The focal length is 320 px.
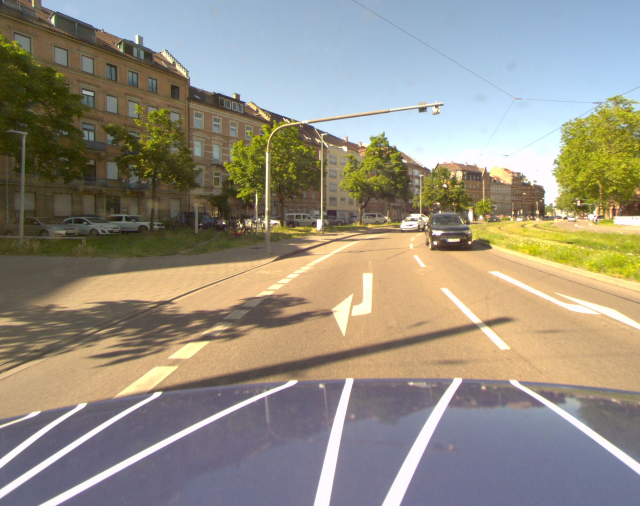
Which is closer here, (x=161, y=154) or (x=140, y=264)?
(x=140, y=264)

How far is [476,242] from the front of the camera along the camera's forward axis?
1709 cm

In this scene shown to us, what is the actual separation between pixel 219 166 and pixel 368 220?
76.9ft

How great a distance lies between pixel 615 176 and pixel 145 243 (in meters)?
47.7

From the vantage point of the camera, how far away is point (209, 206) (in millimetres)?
42993

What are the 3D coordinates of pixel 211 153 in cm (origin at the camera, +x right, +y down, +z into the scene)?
(-1398, -1320, 4253)

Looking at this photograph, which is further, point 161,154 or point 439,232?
point 161,154

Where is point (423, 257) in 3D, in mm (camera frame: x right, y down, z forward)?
(4250, 171, 12661)

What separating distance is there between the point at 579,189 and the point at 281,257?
2797 inches

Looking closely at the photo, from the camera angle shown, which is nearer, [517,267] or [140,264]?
[517,267]

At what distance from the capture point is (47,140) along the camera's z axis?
1820 centimetres

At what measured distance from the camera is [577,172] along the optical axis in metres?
41.7

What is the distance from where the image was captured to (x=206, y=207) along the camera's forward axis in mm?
42867

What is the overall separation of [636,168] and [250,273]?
4855cm

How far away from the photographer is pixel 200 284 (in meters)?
8.72

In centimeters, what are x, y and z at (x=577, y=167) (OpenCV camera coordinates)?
(3627, -1190, 4054)

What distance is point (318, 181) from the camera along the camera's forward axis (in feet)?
101

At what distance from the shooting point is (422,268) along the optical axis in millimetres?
10154

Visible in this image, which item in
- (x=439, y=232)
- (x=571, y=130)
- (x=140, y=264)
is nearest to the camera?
(x=140, y=264)

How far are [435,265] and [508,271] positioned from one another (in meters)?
2.27

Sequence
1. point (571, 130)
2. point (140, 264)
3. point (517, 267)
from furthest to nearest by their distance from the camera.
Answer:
point (571, 130) → point (140, 264) → point (517, 267)

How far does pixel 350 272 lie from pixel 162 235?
1853cm

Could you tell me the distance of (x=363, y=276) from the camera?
9.34 meters
